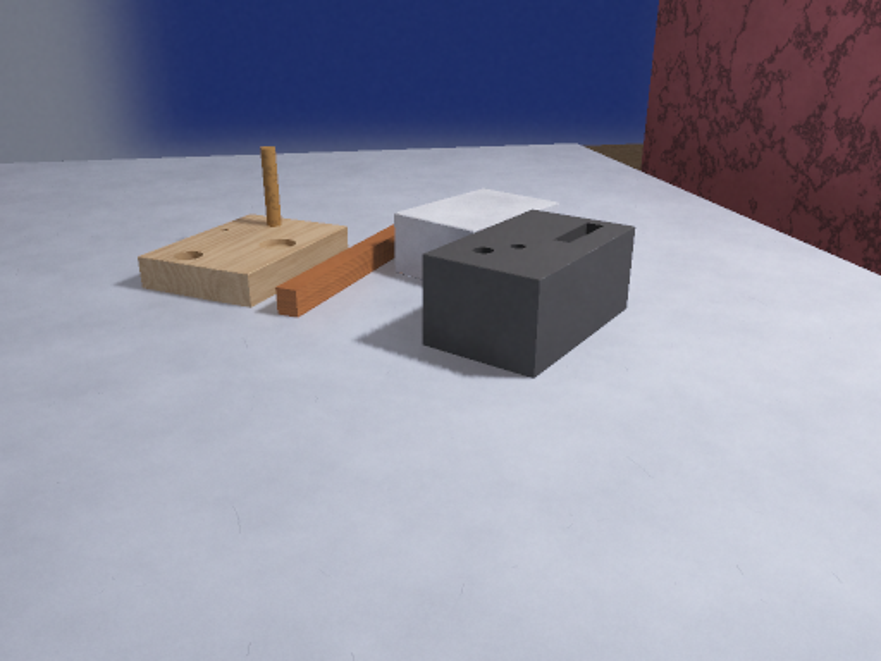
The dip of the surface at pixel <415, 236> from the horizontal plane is 90°.
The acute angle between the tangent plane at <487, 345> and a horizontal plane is 90°.
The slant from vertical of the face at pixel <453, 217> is 88°.
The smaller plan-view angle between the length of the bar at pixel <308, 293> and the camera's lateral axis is 66°.
